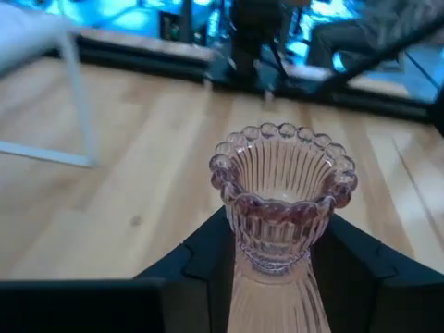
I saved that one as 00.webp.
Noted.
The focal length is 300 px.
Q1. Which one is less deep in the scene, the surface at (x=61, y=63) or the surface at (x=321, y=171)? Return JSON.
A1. {"answer": "surface at (x=321, y=171)"}

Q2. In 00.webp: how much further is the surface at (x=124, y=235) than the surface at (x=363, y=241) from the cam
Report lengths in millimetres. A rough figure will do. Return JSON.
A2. {"answer_mm": 215}

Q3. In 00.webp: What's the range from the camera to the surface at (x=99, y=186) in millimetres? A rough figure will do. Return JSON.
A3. {"answer_mm": 335}

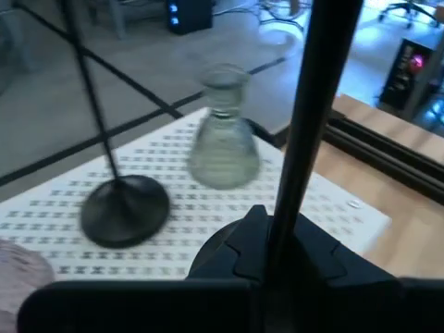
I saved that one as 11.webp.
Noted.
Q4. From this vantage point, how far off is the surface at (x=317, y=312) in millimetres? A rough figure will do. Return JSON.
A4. {"answer_mm": 61}

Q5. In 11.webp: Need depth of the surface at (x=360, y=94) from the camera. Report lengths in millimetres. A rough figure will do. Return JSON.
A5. {"answer_mm": 2414}

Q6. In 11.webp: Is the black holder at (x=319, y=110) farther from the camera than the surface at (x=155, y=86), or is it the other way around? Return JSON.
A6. {"answer": "surface at (x=155, y=86)"}

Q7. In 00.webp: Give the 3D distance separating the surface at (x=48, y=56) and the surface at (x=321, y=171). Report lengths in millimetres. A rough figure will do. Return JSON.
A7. {"answer_mm": 634}

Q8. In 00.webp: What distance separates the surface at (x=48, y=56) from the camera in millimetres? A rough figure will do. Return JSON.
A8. {"answer_mm": 581}

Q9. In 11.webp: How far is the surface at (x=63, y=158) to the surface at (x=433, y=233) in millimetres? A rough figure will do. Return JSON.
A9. {"answer_mm": 1935}

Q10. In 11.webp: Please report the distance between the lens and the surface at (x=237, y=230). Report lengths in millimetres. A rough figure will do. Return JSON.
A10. {"answer_mm": 82}

